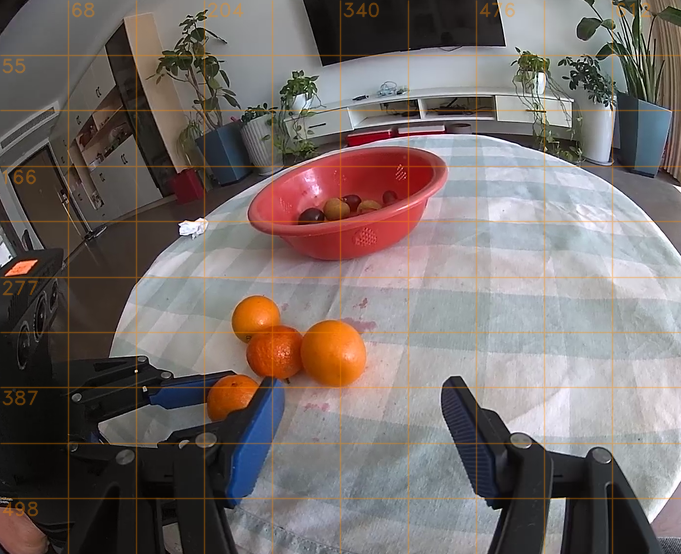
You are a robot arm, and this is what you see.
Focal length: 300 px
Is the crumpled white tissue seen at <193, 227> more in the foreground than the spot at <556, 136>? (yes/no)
yes
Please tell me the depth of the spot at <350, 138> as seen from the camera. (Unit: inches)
83.6 inches
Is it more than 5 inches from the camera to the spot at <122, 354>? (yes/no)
yes
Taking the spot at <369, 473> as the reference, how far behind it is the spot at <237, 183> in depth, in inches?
94.0 inches
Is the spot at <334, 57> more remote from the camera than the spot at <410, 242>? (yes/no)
yes
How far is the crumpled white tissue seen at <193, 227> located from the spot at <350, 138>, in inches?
78.1 inches
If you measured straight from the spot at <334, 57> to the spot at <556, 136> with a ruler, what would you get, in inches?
65.7 inches
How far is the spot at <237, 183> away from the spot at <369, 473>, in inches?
107.7 inches
